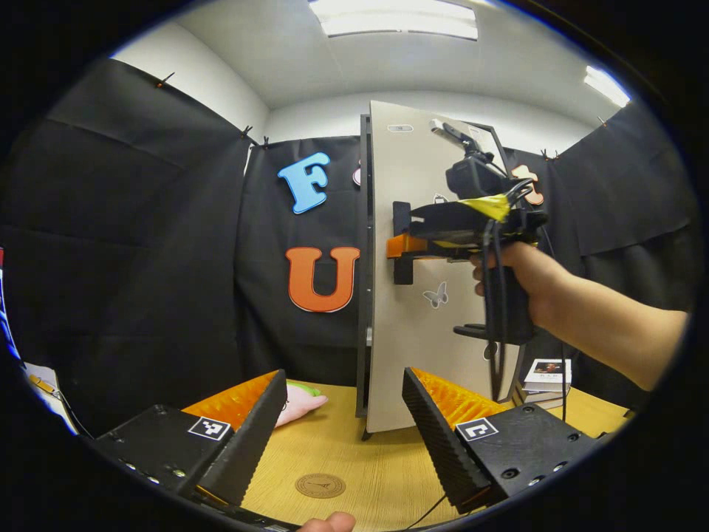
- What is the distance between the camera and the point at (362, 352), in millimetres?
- The camera is 441 mm from the point at (362, 352).
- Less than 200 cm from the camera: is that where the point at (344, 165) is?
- yep
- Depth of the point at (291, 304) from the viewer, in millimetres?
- I'd estimate 916 mm.
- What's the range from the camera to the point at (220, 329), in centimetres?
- That's 82.0 cm.
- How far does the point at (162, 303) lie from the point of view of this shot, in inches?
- Somewhere near 24.5 in.
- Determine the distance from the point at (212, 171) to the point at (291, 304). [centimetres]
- Best guess: 72.9 cm.
